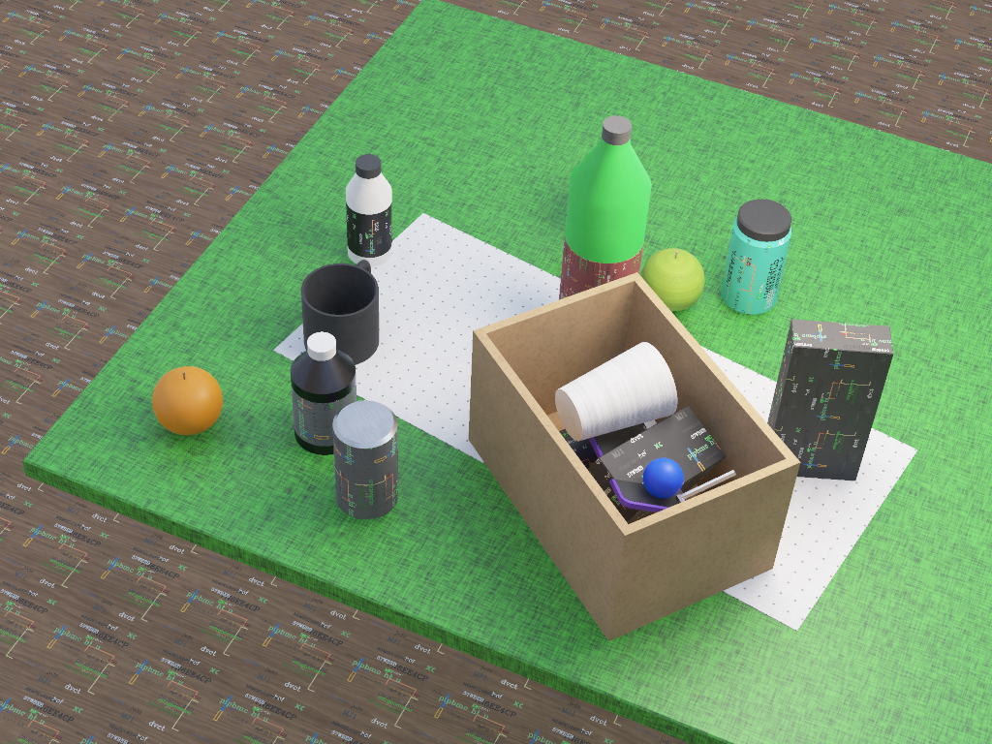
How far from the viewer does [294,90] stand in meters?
3.83

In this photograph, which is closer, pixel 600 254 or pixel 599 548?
pixel 599 548

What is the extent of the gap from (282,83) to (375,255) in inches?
74.82

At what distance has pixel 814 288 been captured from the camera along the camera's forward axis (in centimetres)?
207.0

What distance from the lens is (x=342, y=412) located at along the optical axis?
173.5 cm

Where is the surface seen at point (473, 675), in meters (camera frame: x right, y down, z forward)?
(-0.037, 0.496, 2.777)

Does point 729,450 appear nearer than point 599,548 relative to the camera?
No

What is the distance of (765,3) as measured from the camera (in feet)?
13.61

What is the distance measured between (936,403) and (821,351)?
29.3cm

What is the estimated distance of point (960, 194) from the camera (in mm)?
2205

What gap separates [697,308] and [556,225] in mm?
219

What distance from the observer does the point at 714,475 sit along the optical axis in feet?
5.90

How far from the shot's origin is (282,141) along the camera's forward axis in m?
3.71

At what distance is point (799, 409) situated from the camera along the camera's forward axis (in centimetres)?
178.0

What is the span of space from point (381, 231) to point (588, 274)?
0.29m

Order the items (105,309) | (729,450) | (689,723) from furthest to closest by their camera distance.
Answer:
(105,309), (729,450), (689,723)

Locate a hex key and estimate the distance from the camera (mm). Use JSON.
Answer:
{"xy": [702, 487], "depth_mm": 1677}

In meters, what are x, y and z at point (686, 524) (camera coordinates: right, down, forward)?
(0.181, 0.145, 1.619)
